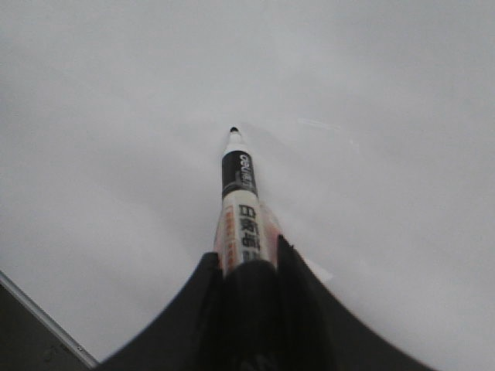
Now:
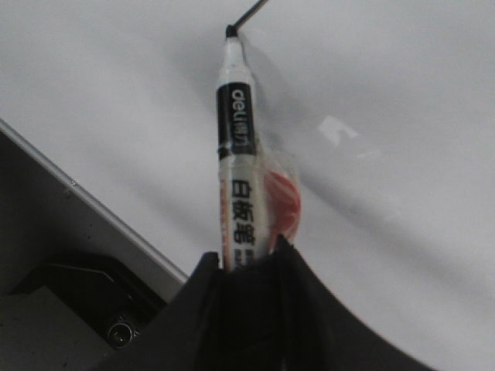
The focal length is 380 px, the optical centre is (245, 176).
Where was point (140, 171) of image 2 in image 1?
hidden
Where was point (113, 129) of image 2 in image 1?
[130, 297]
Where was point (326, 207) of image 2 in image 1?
hidden
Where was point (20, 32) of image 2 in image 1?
[67, 226]
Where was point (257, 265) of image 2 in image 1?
on the gripper
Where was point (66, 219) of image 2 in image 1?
out of view
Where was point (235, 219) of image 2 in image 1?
moved
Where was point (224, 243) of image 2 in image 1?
moved
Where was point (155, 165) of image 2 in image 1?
hidden
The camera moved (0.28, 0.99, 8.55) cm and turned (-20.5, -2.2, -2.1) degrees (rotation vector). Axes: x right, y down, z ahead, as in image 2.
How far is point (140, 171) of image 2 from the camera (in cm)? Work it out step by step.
Same point in image 1: hidden, so can't triangulate
Depth ≈ 26.7 cm
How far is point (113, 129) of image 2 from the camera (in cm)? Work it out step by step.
Same point in image 1: (130, 297)
Lens distortion: small
Without the rotation = (130, 297) rotated by (20.5, 2.2, 2.1) degrees = (149, 153)
Shift in x = 149 - 113 = 36 px
Pixels from centre = 149 - 245 = -96 px
Depth = (focal length × move right - pixels from centre × move ahead) / shift = (380 × 0.28 - (-96) × 8.55) / 36 = (106.4 - (-820.8)) / 36 = 927.2 / 36 = 25.8 cm
